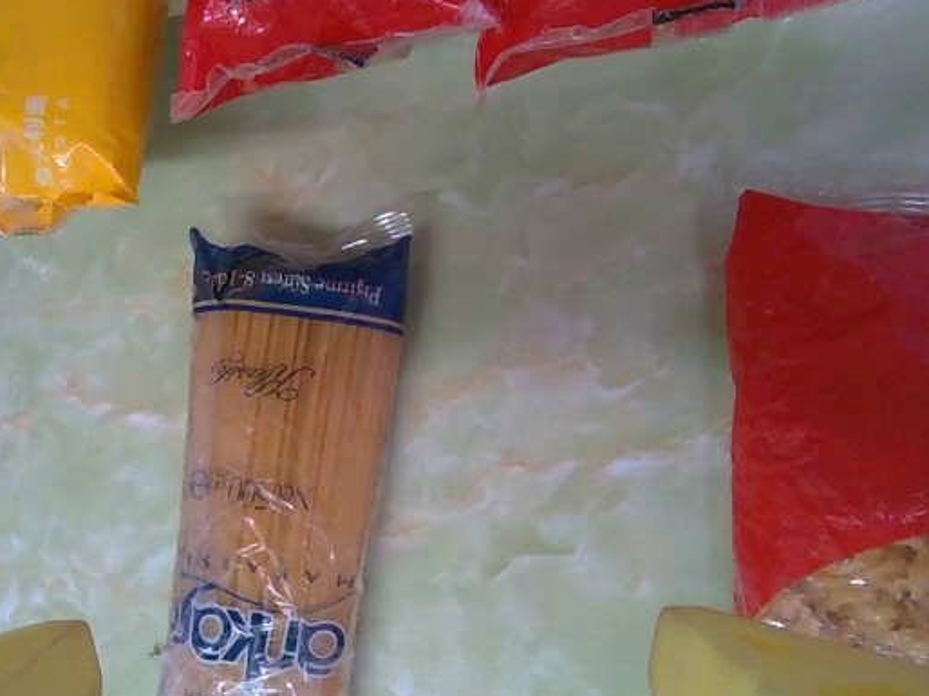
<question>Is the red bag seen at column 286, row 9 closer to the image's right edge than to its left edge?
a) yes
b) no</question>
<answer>b</answer>
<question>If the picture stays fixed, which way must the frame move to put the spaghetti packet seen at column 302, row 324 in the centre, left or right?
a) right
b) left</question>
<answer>b</answer>
